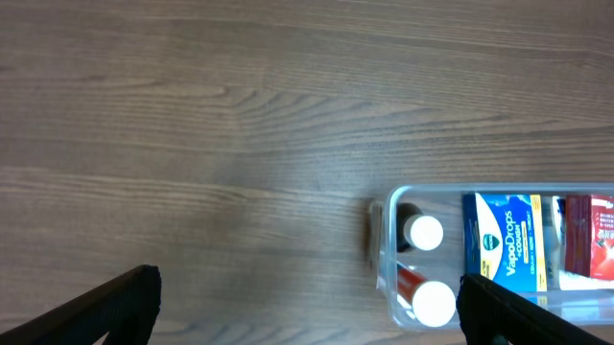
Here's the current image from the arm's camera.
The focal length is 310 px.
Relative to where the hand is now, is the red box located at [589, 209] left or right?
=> Right
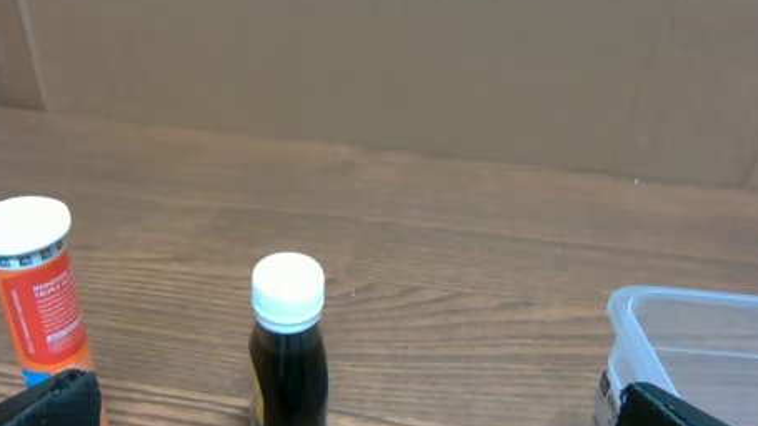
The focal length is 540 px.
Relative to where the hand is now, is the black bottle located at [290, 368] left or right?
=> Left
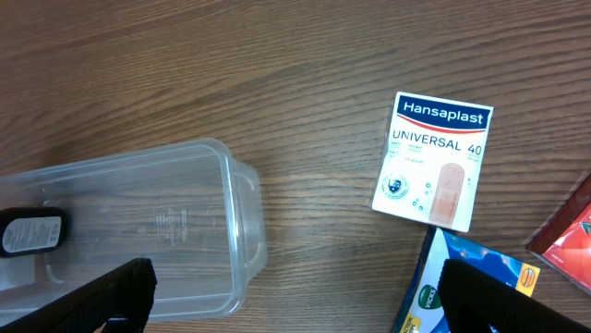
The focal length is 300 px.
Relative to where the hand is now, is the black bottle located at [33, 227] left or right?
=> Left
